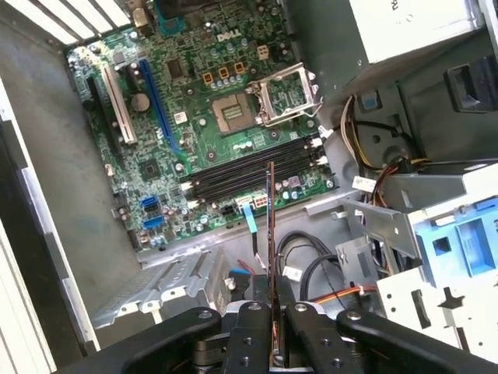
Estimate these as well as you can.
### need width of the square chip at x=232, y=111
40 mm or so.

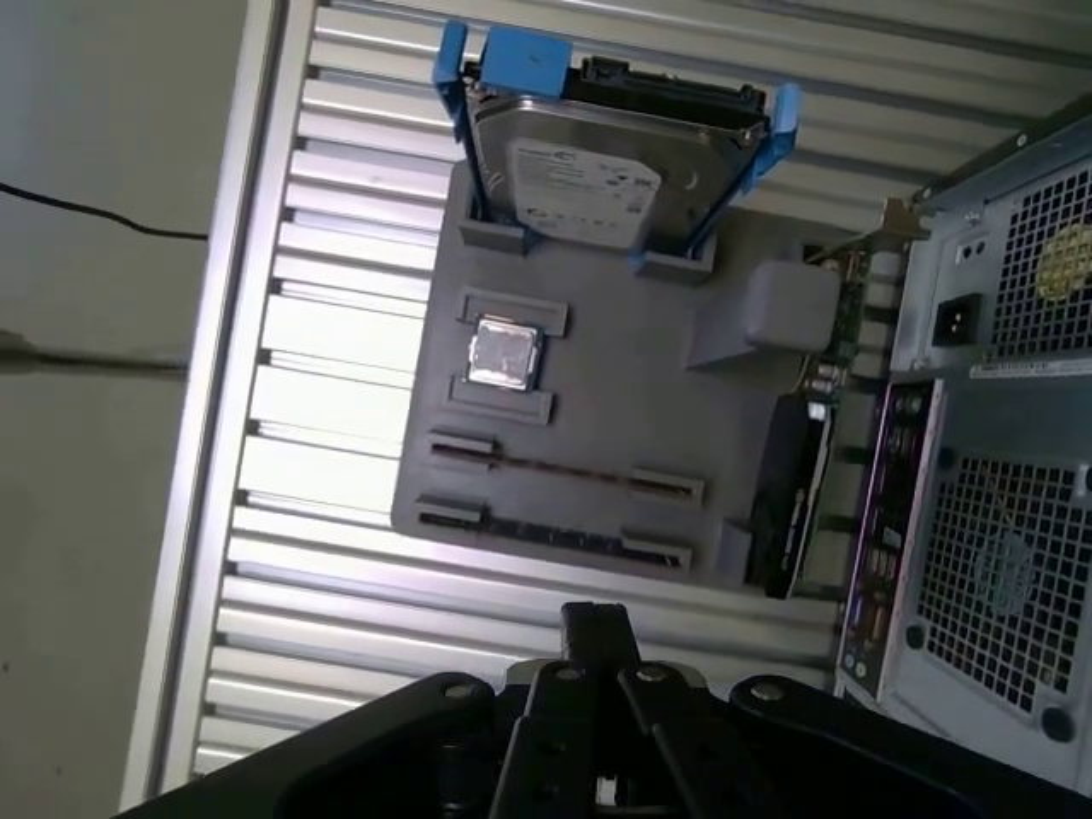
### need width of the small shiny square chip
36 mm or so.

